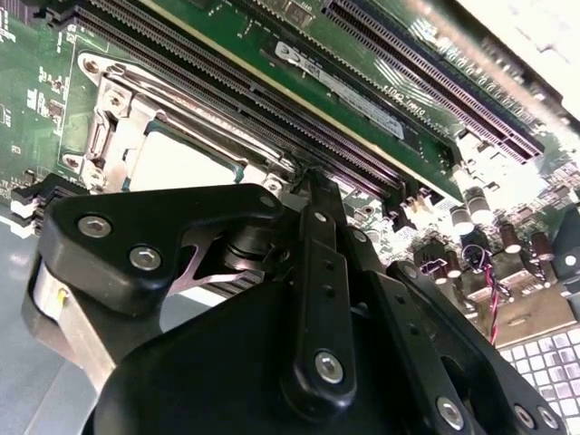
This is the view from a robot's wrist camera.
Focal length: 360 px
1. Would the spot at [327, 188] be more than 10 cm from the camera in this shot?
Yes
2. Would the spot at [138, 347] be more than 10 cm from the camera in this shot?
No
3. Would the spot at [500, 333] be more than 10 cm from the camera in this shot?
Yes
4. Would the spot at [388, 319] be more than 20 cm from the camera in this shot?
No
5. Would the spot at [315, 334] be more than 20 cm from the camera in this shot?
No
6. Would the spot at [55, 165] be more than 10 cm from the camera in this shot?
Yes
